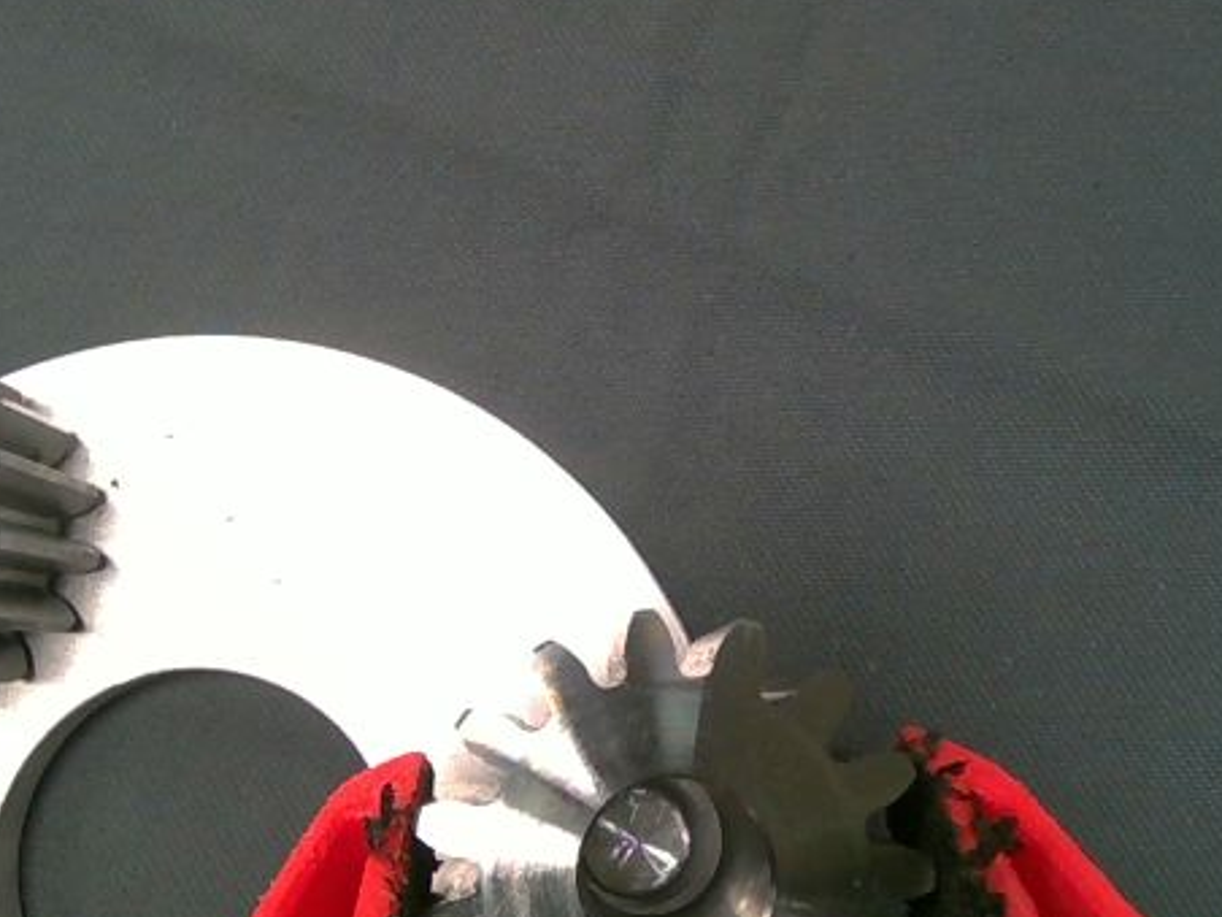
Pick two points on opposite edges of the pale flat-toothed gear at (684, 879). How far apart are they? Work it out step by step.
Actual size: about 3.9 cm
Endpoints: (428, 914), (910, 849)
Apparent size = sqrt((910 - 428)^2 + (914 - 849)^2) = 486 px
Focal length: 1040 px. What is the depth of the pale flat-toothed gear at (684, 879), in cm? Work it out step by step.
Depth = focal length * actual size / apparent size = 1040 * 3.9 / 486 = 8.3 cm
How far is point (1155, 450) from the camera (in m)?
0.149
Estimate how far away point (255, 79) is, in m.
0.153
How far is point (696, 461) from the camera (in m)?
0.146
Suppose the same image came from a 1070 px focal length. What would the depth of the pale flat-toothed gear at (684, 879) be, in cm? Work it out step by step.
Depth = focal length * actual size / apparent size = 1070 * 3.9 / 486 = 8.6 cm
